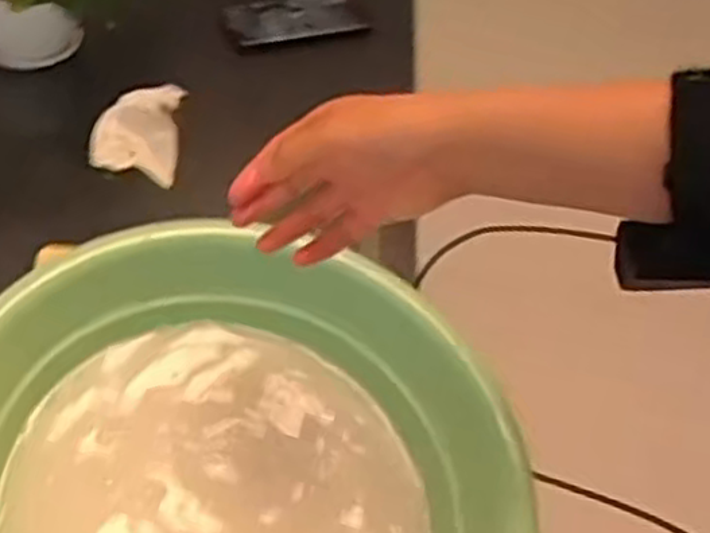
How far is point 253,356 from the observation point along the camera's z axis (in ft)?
2.23

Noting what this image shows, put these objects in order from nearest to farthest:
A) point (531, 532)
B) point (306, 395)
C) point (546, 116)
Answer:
point (546, 116)
point (531, 532)
point (306, 395)

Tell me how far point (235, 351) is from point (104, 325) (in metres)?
0.10

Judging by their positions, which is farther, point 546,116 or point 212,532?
point 212,532

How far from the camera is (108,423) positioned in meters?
0.62

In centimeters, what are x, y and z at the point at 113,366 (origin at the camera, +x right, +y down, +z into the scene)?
(-16.6, 6.7, 64.5)

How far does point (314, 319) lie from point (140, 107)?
316 millimetres

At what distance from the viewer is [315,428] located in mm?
654

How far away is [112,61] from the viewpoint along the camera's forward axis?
3.110 feet

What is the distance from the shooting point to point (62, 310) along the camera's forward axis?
0.62 m

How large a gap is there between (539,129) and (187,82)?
60.1cm

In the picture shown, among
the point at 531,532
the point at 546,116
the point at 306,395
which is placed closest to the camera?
the point at 546,116

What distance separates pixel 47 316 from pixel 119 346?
58 mm

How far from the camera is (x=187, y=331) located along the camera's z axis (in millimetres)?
675

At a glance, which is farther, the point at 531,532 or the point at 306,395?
the point at 306,395

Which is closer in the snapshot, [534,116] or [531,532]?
[534,116]

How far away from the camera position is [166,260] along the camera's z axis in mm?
653

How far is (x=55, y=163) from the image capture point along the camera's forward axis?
0.83 m

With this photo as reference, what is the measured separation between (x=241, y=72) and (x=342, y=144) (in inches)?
21.48

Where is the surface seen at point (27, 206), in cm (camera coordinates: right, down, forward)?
(-28.6, -5.2, 79.7)

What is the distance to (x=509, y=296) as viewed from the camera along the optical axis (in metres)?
0.74

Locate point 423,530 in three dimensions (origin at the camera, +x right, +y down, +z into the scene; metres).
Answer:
(0.040, 0.161, 0.627)

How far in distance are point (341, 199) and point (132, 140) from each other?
39.1 cm
